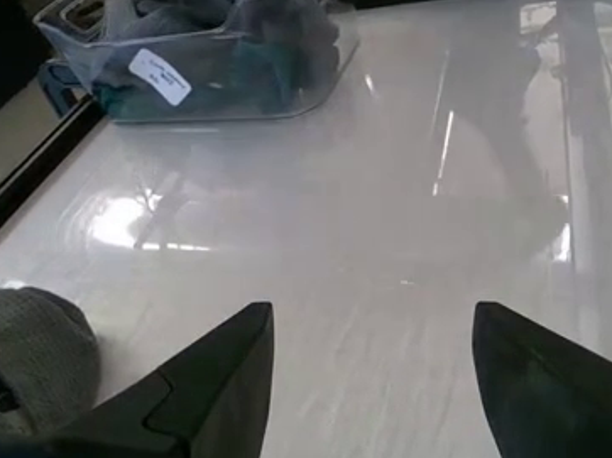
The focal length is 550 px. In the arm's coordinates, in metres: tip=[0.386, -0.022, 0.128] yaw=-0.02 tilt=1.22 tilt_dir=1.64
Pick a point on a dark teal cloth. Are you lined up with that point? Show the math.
Dark teal cloth: pixel (234, 88)
Going straight down, the gripper lands: below the image
Error right in the image ≈ -0.117 m
Error up in the image ≈ 0.354 m
Image right, in the arm's axes = (cos(yaw), sin(yaw)) = (cos(-0.02), sin(-0.02)) = (1.000, -0.020)
Image up, in the arm's axes = (-sin(yaw), cos(yaw)) = (0.020, 1.000)
Move = error right × image right + error up × image up = -0.117 × (1.000, -0.020) + 0.354 × (0.020, 1.000) = (-0.110, 0.356) m
New position = tip + move = (0.386, -0.022) + (-0.110, 0.356) = (0.276, 0.334) m
Distance to move = √((-0.110)² + 0.356²) = 0.373 m
Lined up (within 0.02 m)? 0.373 ≥ 0.02, so no
